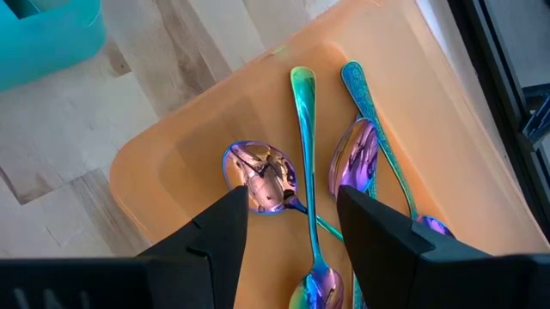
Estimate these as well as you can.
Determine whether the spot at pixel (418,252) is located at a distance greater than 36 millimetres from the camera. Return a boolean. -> true
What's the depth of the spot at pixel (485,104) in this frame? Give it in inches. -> 10.6
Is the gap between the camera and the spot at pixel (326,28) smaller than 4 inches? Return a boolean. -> false
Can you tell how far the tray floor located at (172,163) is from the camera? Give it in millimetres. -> 181
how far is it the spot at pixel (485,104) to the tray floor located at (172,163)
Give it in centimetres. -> 29.2
